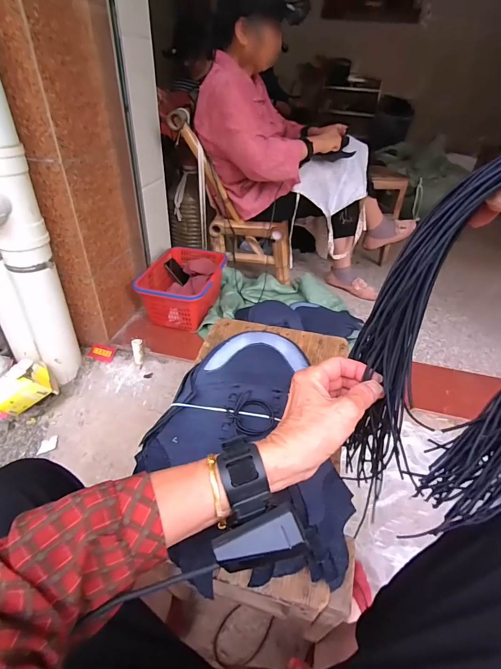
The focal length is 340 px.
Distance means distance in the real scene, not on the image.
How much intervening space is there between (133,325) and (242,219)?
54.1 centimetres

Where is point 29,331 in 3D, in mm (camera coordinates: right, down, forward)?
(-638, -9, 991)

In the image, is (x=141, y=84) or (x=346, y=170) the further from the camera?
(x=346, y=170)

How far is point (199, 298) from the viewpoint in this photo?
3.676ft

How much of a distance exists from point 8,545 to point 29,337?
927mm

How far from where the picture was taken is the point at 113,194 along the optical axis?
0.996 m

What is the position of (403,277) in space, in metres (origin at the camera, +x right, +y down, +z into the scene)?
(0.122, -0.046, 0.274)

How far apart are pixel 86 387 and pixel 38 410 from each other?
0.467ft

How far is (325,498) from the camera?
0.376 m

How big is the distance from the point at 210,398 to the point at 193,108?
1.160 metres

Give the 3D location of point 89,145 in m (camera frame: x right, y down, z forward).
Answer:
(-0.415, -0.486, 0.880)

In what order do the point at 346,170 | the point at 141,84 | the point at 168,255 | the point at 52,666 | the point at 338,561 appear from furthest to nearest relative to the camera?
the point at 168,255 > the point at 346,170 > the point at 141,84 > the point at 338,561 > the point at 52,666

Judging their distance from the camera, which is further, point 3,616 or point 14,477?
point 14,477

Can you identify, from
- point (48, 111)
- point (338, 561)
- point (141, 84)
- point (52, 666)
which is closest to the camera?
point (52, 666)

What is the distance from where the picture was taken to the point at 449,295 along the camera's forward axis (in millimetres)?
1565

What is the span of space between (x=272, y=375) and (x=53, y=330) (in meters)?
0.790

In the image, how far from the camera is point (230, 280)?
53.64 inches

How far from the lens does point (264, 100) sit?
1.167 meters

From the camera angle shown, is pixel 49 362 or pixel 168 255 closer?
pixel 49 362

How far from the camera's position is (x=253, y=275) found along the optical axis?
158.1 cm

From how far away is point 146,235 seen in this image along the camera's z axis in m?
1.153

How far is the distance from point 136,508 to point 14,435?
0.896 meters

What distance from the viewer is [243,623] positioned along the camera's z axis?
25.73 inches
